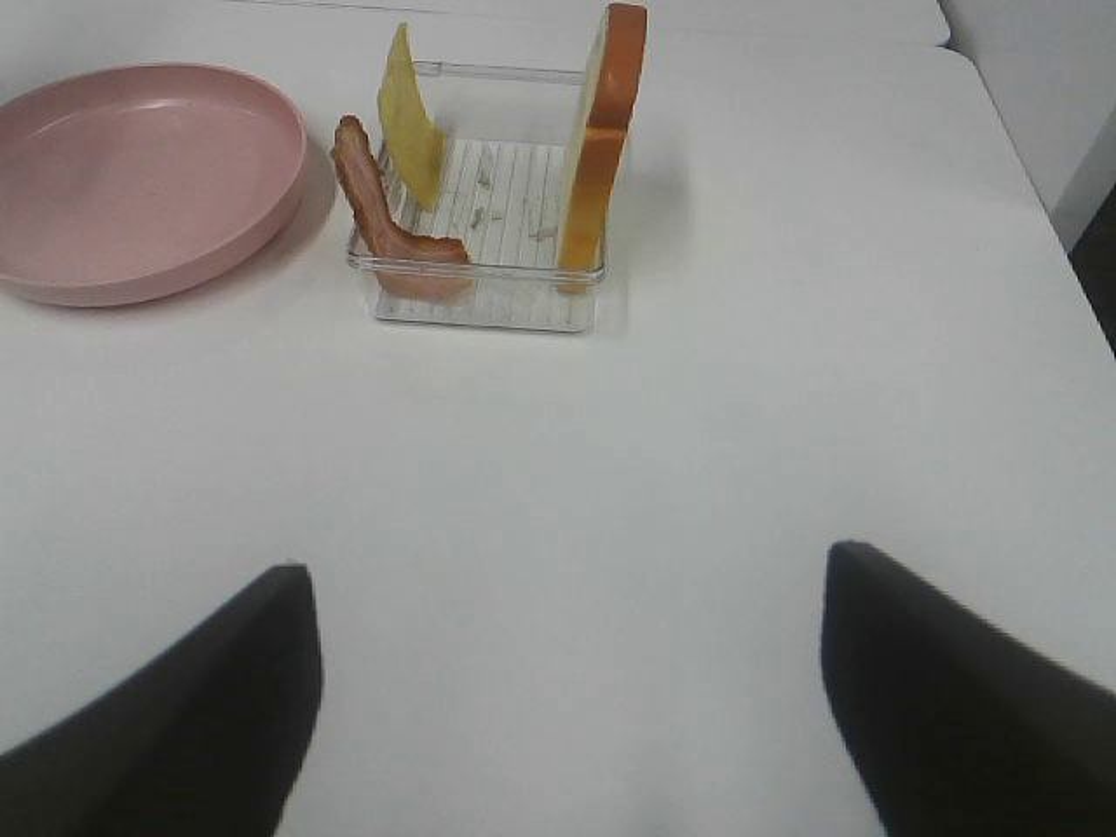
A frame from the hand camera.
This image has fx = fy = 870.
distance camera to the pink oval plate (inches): 21
